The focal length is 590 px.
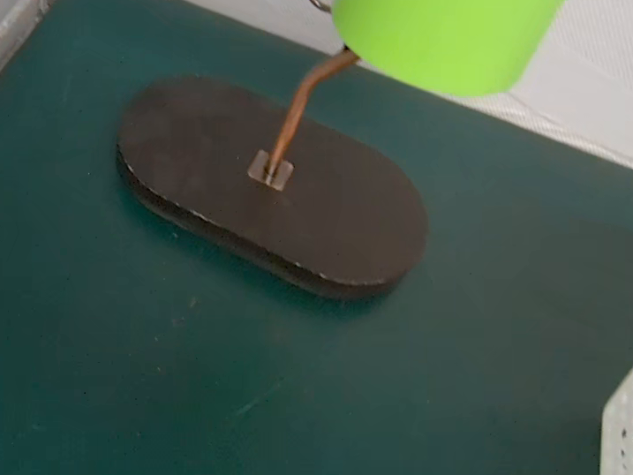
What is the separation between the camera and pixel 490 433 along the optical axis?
0.37 metres

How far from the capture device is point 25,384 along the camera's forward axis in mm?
291

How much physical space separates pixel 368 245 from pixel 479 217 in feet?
0.35

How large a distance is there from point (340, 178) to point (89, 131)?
0.18 meters

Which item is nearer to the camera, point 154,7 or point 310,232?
point 310,232

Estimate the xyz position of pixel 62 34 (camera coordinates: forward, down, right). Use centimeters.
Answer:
(45.6, -15.0, -20.1)

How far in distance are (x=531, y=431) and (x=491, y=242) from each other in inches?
5.14

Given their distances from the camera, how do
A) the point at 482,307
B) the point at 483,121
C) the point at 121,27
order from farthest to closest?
the point at 483,121 → the point at 121,27 → the point at 482,307

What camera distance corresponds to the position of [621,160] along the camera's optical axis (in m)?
0.56

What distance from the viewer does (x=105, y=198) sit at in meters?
0.38

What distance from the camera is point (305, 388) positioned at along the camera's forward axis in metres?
0.35

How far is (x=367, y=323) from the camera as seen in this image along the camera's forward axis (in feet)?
1.27

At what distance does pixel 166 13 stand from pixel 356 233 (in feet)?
0.82

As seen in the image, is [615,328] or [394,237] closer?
[394,237]

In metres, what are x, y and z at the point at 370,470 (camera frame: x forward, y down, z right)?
(0.331, 0.120, 0.028)

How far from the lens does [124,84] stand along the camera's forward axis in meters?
0.45

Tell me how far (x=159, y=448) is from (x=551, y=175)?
1.199 feet

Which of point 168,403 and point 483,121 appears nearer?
point 168,403

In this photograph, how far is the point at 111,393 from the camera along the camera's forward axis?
1.002ft

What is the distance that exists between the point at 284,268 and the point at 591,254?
0.23 metres

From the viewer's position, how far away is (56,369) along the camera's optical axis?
302 millimetres

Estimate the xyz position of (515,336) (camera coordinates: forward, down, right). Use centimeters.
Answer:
(41.8, 6.2, 12.0)

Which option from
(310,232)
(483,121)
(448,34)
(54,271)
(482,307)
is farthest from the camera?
(483,121)
